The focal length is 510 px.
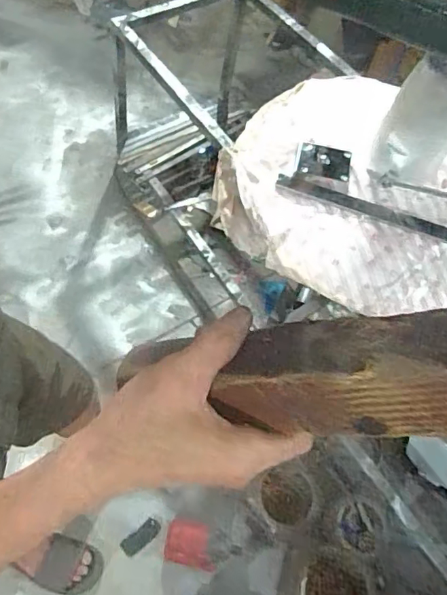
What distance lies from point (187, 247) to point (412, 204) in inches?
32.68

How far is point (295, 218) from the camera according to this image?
3.298 feet

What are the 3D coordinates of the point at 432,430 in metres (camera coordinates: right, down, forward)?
(0.100, 0.060, 0.277)

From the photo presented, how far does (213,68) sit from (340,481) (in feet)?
5.222

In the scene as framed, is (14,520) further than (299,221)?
No

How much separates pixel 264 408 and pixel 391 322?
0.085 metres

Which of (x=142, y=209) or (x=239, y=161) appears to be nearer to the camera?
(x=239, y=161)

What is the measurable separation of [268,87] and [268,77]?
6.8 centimetres

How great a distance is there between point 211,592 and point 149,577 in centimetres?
14.6

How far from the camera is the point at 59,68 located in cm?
197.2

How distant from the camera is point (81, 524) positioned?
1.348m

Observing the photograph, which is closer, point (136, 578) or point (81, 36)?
point (136, 578)

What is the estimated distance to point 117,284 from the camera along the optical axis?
5.293ft

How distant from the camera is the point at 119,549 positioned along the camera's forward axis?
4.412 feet

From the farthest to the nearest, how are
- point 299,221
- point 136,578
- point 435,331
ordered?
1. point 136,578
2. point 299,221
3. point 435,331

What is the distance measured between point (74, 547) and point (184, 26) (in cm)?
200.5

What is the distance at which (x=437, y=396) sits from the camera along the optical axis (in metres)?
0.260

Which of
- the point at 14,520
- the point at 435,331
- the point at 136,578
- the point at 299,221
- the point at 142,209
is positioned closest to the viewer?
the point at 435,331

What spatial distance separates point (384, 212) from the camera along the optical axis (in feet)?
3.347

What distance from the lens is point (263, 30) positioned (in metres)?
2.246

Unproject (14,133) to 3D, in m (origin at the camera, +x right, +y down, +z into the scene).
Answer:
(-0.808, -0.638, 1.838)

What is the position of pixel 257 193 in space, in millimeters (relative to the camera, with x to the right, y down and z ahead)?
(67, -225, 1044)

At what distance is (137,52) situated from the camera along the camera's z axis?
1238 mm
